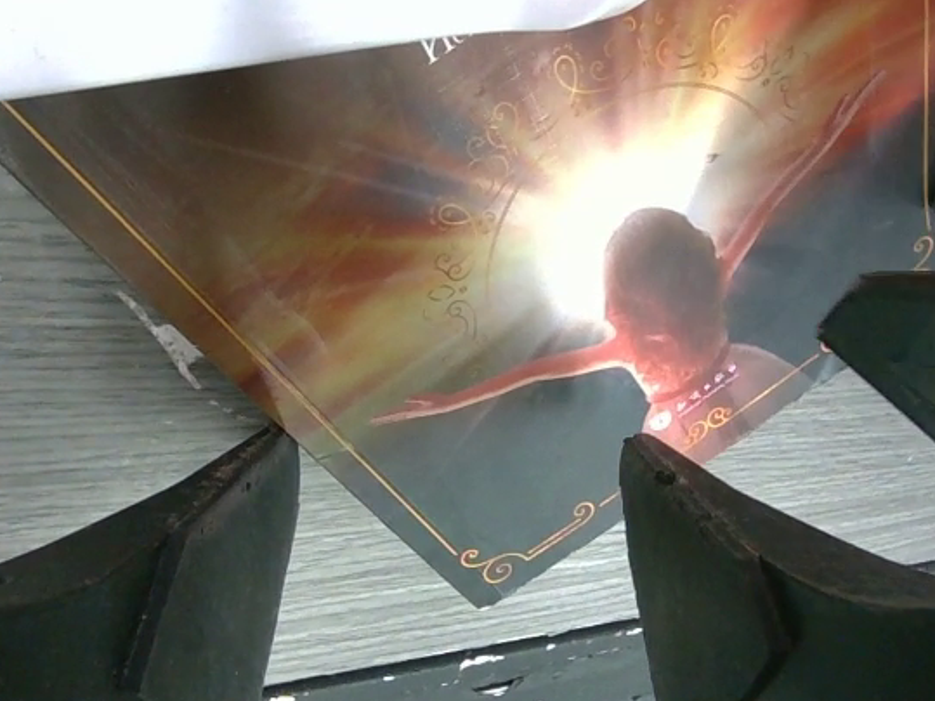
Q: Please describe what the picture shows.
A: A glossy printed sheet depicting a person with outstretched arms before a bright burst of light lies on a grey wood-grain surface, with dark gripper fingers at the lower edge and a plain white item partly covering the sheet at the top.
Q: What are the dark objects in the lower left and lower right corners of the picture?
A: They appear to be the fingers of the gripper that carries the camera.
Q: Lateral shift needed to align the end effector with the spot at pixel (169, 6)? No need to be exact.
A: Left by 3 cm
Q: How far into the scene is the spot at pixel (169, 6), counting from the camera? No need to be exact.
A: Approx. 8 cm
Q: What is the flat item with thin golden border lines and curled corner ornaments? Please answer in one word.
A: Poster
